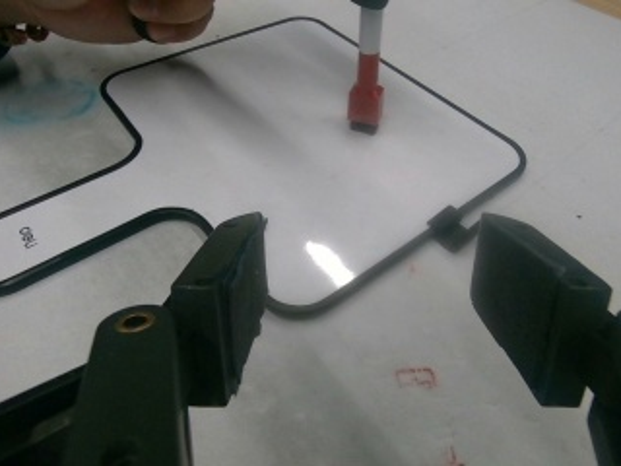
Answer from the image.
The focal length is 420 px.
Where along the depth axis is the point at (14, 49), counting from the camera, in mm?
Around 285 millimeters

Taking depth into account, what's the distance between the point at (14, 49) and the point at (315, 185), in mm?
Around 233 millimeters

If you measured straight from the point at (303, 282) to the point at (49, 397) with a ruler, what would you get, in mm?
Around 110 millimeters

Based on this photo, what's the distance between the point at (462, 109) and the point at (330, 441), in mm?
Around 194 millimeters

